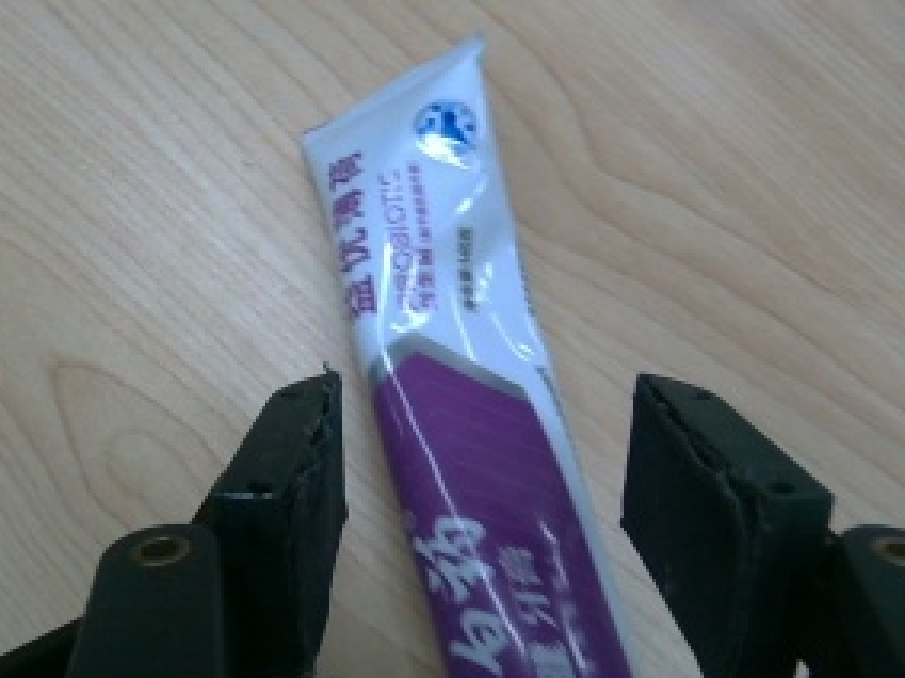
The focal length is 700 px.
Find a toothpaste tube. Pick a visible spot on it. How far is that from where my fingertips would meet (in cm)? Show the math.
Where the fingertips would meet: pixel (481, 436), depth ≈ 11.2 cm
Toothpaste tube: pixel (401, 158), depth ≈ 14.4 cm
Forward = object depth - fingertip depth = 14.4 - 11.2 = 3.2 cm
Right of the fingertips ≈ -1.4 cm
Down from the fingertips ≈ -5.5 cm
Total distance = sqrt(forward^2 + right^2 + down^2) = sqrt(3.2^2 + (-1.4)^2 + (-5.5)^2) = 6.5 cm
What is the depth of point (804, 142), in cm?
17.1
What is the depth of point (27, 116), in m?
0.160
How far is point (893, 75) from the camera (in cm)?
17.9
